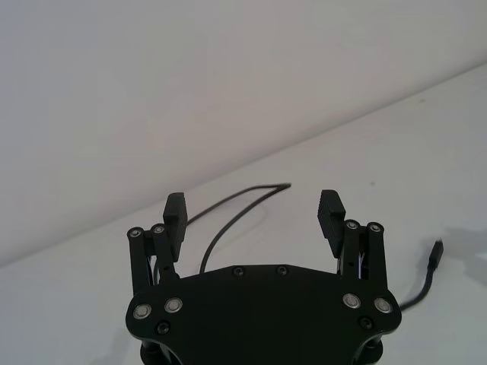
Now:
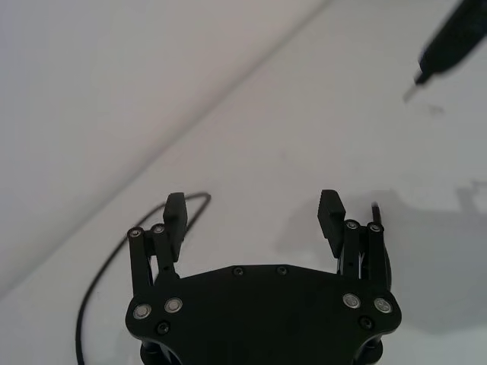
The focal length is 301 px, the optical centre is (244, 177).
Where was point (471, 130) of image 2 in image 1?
out of view
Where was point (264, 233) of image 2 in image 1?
hidden
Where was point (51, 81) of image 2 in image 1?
[198, 68]
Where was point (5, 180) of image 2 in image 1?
[151, 130]
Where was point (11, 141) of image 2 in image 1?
[162, 104]
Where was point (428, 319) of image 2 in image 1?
[455, 320]
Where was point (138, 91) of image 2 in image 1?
[257, 89]
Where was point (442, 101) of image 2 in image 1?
out of view
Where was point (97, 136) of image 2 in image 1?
[217, 116]
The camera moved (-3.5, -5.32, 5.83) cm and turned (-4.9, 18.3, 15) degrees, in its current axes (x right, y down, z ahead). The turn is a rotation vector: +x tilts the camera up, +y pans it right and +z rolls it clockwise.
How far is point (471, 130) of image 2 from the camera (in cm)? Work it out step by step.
Match in image 1: out of view, so can't triangulate
Depth ≈ 38.9 cm
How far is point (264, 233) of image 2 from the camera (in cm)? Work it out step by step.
Match in image 1: hidden, so can't triangulate
Depth ≈ 31.5 cm
